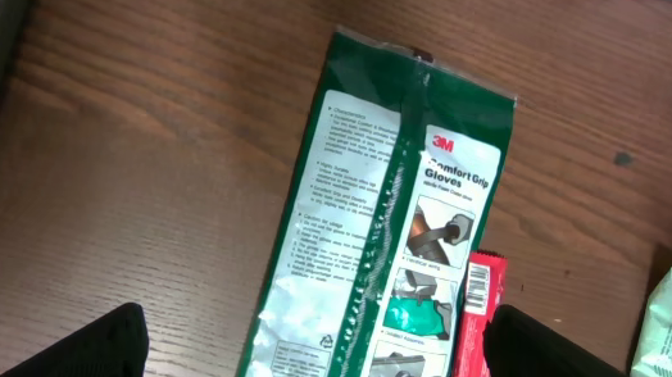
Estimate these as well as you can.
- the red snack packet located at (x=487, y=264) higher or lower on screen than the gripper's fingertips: higher
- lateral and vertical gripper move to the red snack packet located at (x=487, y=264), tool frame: 12.0 cm right, 10.7 cm down
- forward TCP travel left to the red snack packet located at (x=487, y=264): 16.0 cm
